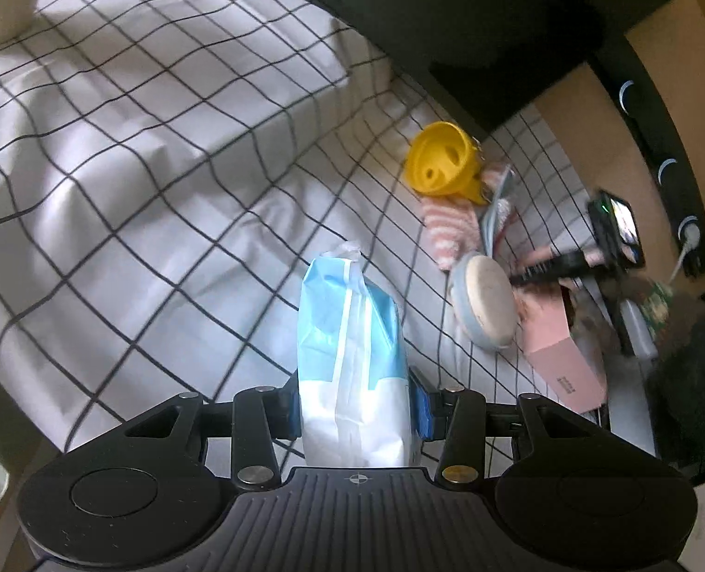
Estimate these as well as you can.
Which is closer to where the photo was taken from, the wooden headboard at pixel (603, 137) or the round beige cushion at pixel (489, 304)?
The round beige cushion is nearer the lens.

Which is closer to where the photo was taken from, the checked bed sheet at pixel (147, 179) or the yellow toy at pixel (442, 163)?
The checked bed sheet is nearer the lens.

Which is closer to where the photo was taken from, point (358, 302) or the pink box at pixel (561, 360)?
Point (358, 302) is nearer the lens.

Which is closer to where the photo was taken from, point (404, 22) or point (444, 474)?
Point (444, 474) is nearer the lens.

